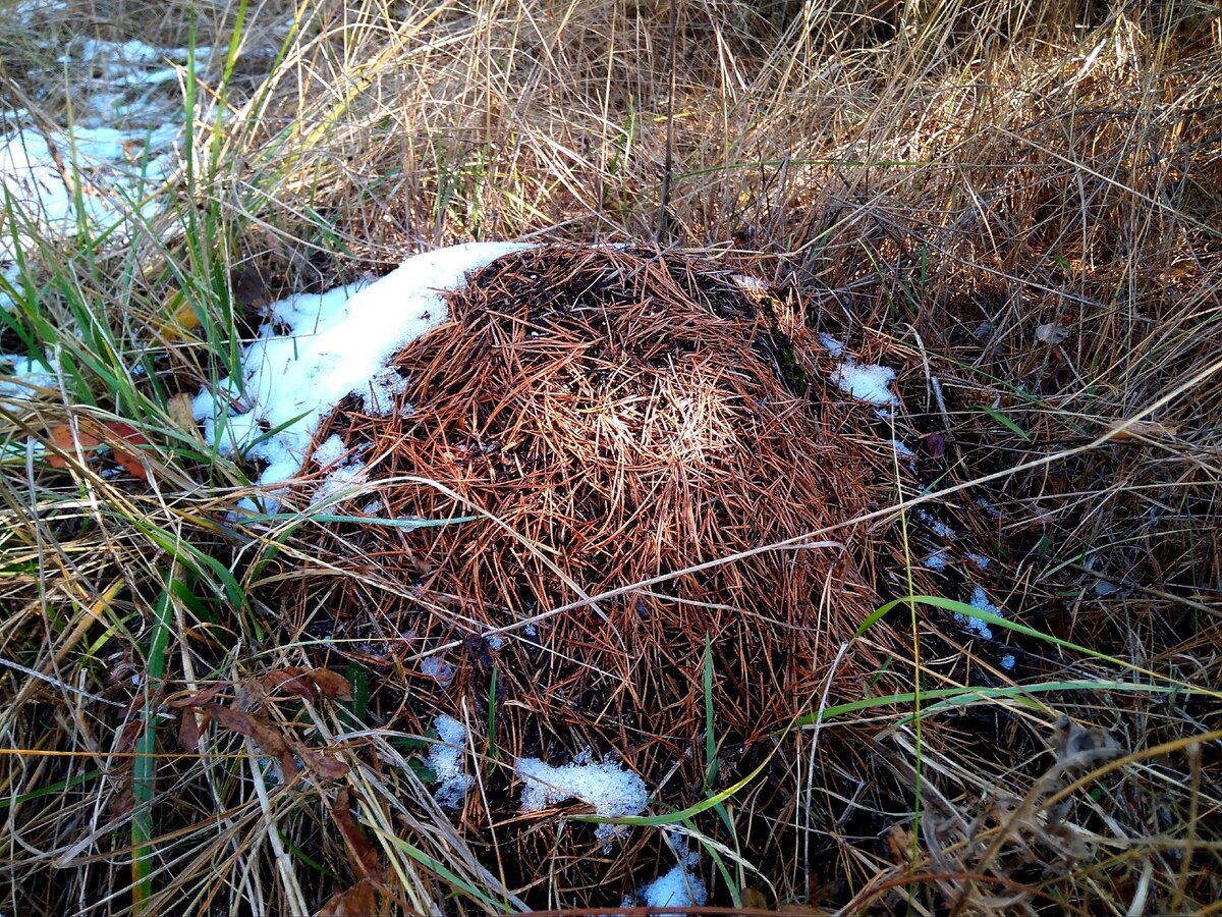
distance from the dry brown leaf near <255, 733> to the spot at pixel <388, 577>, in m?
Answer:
0.150 metres
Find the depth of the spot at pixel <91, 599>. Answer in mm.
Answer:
655 millimetres
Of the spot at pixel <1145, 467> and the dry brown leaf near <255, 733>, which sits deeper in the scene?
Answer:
The spot at pixel <1145, 467>
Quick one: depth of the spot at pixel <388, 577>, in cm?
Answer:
66.4 centimetres
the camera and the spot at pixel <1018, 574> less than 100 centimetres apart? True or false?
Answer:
True
